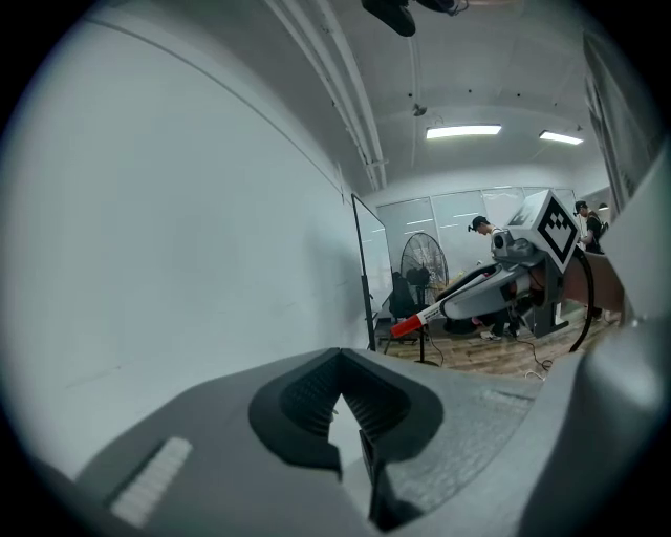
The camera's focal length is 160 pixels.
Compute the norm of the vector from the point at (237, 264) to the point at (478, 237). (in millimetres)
3499 mm

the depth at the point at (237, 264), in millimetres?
507 mm

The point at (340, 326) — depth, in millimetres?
1256 mm

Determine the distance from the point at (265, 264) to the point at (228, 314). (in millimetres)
260 mm

